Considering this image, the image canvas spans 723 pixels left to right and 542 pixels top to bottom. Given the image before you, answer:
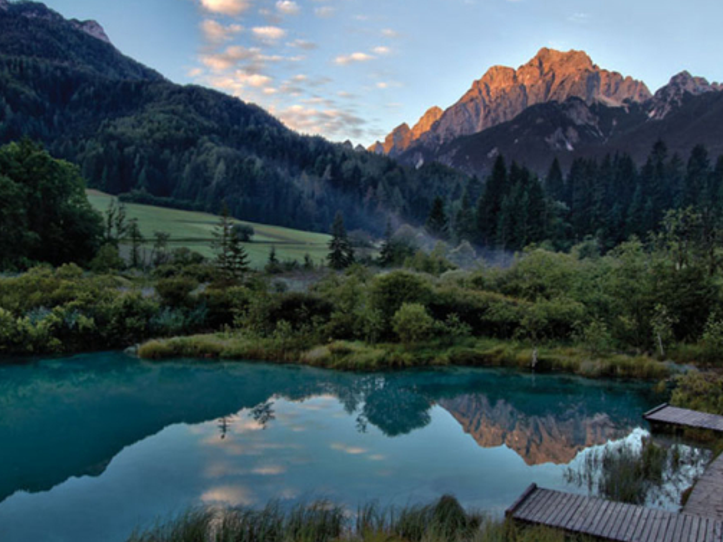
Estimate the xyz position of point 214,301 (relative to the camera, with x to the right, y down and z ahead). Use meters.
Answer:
(-5.59, 1.15, 22.06)

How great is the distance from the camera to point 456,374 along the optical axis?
1803cm

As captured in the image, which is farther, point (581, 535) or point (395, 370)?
point (395, 370)

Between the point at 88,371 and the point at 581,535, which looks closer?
the point at 581,535

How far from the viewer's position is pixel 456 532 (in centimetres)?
719

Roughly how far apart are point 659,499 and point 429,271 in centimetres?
2805

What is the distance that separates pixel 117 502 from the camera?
867cm

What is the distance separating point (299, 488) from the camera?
30.4 ft

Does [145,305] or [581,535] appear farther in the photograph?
[145,305]

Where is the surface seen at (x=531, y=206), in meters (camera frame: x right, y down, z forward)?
(15.50, -5.93, 53.90)

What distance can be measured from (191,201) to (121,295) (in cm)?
5019

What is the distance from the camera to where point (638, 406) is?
1476cm

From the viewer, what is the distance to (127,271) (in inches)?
1356

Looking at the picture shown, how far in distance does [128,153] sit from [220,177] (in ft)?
47.7

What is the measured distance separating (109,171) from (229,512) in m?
72.8

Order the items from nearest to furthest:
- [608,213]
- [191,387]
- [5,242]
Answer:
[191,387] → [5,242] → [608,213]

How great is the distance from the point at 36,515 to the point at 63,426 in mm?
4718

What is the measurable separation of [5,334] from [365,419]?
12.0 meters

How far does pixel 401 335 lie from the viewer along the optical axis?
19623mm

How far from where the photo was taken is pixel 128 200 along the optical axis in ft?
213

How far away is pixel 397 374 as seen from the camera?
17.9 meters

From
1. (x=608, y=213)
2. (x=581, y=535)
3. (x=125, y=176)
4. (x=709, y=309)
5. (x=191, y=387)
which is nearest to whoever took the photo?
(x=581, y=535)

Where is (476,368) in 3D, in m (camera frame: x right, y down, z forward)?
(3.64, 3.10, 18.68)
